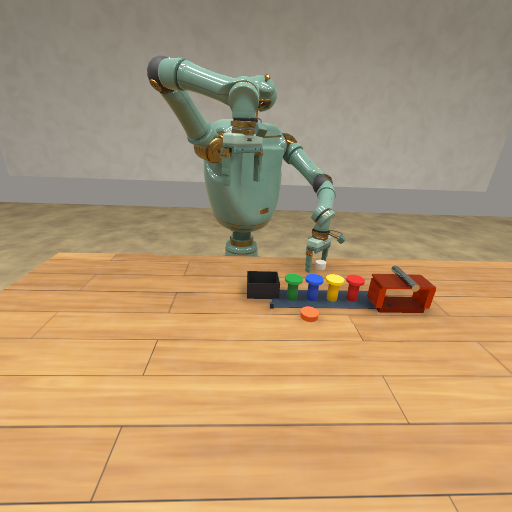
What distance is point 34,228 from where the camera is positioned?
3.656 meters

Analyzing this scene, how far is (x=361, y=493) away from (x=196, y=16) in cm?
766.8

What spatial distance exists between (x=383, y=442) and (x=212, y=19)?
297.03 inches

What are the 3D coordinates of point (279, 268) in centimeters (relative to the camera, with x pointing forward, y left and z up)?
(116.7, -9.9, -5.2)

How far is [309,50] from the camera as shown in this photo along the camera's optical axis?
6071 mm

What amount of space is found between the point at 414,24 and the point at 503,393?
7.991 meters

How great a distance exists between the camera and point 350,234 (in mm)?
3935

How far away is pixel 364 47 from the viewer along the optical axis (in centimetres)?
608.3

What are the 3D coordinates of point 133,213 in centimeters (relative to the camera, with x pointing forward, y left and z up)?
(443.8, 195.6, 67.9)

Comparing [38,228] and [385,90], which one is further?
[385,90]

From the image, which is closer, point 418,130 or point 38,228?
point 38,228

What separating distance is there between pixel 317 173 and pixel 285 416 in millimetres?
1030

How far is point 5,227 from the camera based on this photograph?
11.966 feet

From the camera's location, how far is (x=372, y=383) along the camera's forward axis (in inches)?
25.53

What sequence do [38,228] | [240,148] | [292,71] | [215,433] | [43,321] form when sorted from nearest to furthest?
[215,433]
[240,148]
[43,321]
[38,228]
[292,71]

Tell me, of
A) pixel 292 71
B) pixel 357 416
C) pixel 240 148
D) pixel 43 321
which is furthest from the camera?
pixel 292 71

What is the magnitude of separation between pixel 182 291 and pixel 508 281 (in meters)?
1.306

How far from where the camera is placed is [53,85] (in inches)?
243.19

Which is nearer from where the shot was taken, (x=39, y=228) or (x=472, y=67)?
(x=39, y=228)

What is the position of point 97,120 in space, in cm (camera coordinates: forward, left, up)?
(649.4, 370.4, 316.7)

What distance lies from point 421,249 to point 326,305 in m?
3.204

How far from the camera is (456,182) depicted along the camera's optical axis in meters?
7.396

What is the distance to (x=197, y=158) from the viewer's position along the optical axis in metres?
6.920
